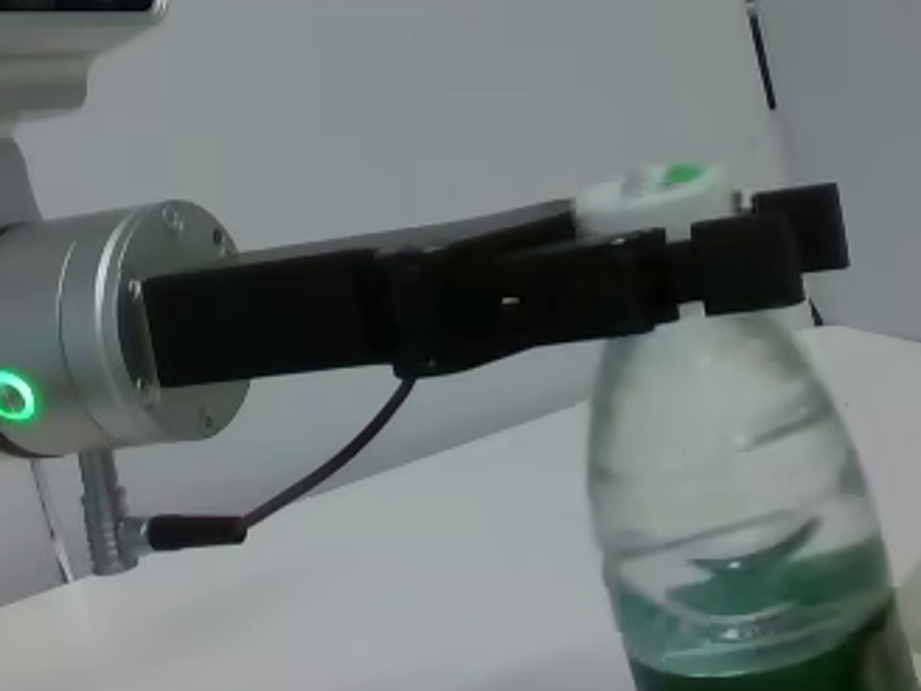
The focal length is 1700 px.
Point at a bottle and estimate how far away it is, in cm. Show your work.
Location: (731, 507)
Edge pixels: (622, 631), (889, 564)
Span in the image = √((889 - 622)² + (631 - 564)²) = 275 px
Actual span ≈ 5.8 cm
Distance from the camera = focal length × actual span / span in the image = 1700 × 5.8 / 275 = 35.9 cm
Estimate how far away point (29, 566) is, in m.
0.797
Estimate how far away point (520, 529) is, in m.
0.697
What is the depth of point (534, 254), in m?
0.343
